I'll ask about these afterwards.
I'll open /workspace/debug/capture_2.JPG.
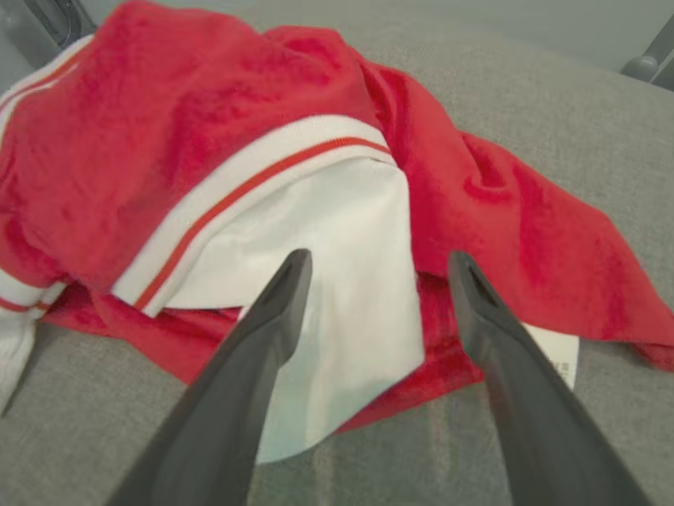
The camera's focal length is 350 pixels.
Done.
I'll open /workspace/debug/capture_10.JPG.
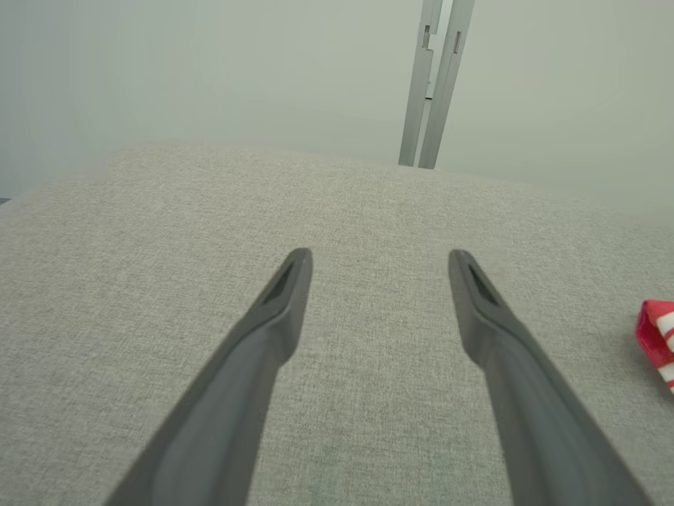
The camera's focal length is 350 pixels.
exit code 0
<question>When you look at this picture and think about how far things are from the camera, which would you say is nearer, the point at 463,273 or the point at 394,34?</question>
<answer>The point at 463,273.</answer>
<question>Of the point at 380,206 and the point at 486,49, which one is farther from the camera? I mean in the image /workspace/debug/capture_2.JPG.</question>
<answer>The point at 486,49.</answer>
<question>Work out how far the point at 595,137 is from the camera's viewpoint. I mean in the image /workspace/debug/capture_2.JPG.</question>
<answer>19.3 cm.</answer>
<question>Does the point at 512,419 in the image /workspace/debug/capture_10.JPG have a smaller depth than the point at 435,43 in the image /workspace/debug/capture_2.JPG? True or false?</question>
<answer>True.</answer>
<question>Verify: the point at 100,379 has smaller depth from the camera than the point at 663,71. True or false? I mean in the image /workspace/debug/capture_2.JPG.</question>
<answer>True.</answer>
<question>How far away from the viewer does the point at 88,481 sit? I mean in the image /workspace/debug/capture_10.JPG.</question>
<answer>15.8 cm.</answer>
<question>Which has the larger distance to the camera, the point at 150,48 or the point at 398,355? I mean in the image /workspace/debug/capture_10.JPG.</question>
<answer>The point at 150,48.</answer>
